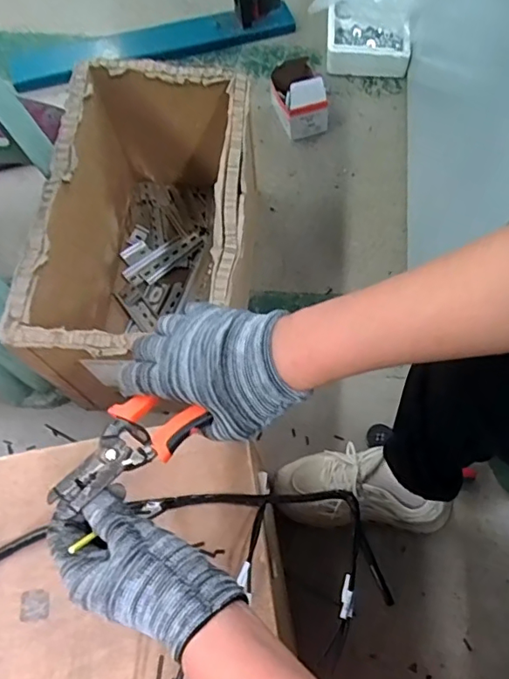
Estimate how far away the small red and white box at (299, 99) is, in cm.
102.8
